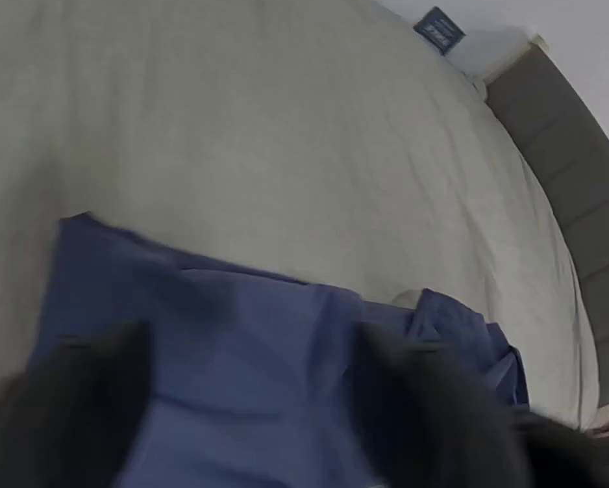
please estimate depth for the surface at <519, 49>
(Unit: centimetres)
109.9 cm
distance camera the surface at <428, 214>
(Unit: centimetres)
47.3 cm
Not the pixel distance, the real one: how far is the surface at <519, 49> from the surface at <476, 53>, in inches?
6.8 in
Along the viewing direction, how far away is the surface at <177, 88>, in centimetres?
26.5 cm
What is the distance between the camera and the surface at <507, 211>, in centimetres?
72.3 cm
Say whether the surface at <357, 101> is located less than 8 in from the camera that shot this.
no
